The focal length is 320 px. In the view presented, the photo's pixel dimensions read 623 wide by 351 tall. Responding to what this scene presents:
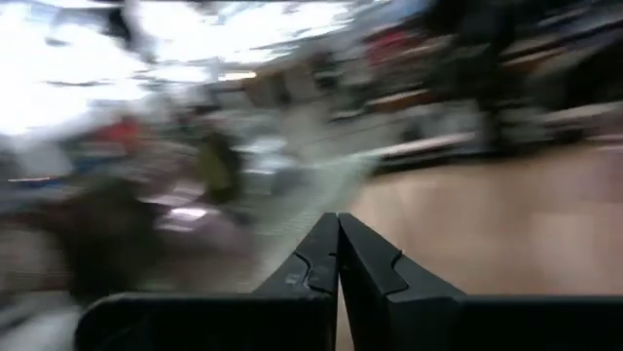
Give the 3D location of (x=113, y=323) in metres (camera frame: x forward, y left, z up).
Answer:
(0.036, 0.023, -0.017)

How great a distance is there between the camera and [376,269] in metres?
0.069

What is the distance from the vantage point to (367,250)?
78mm

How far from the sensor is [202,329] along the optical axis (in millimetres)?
36

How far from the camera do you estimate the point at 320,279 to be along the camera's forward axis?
6.4 centimetres

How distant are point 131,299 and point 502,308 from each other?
0.042 m

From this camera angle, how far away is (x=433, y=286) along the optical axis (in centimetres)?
6.1

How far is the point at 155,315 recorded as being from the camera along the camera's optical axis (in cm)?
3.5

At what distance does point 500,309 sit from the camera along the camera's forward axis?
3.5 cm

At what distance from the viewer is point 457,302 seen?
1.40 inches

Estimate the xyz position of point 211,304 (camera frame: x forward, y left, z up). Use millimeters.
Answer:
(35, 12, -14)

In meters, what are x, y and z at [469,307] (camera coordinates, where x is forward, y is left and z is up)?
(0.035, -0.017, -0.014)

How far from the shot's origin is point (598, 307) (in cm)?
3.5
